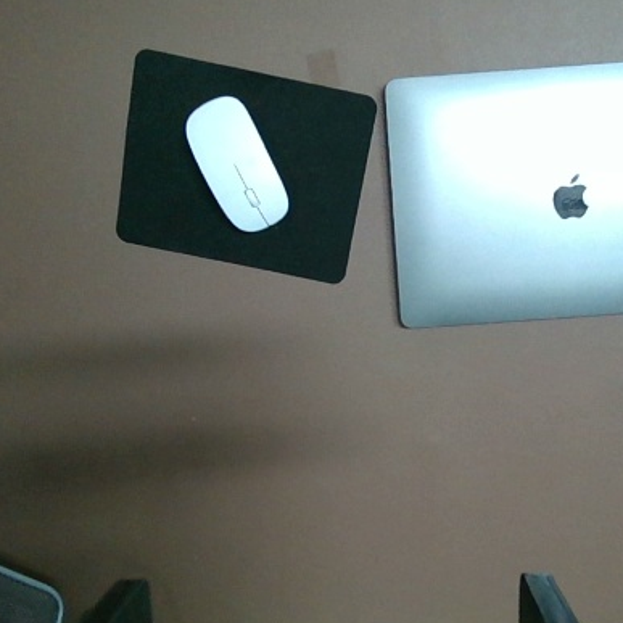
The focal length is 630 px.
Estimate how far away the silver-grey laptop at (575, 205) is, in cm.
53.3
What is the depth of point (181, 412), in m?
0.59
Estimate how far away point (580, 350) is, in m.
0.57
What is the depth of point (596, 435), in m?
0.59
